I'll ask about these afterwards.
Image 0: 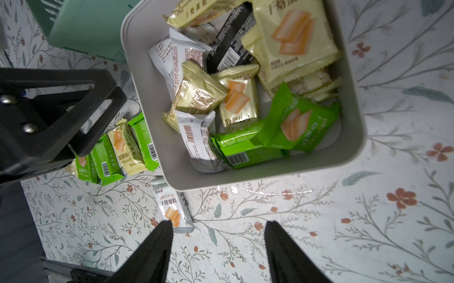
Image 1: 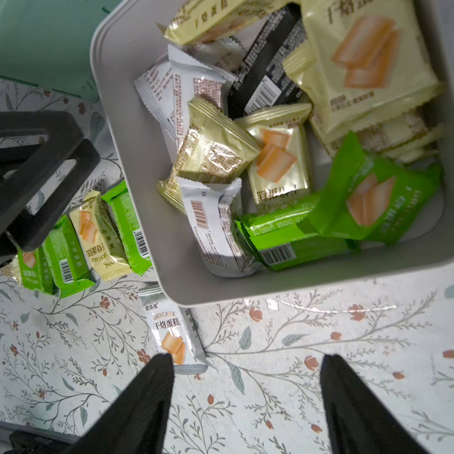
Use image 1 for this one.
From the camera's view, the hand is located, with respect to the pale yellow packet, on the right.
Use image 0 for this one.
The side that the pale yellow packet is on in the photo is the left.
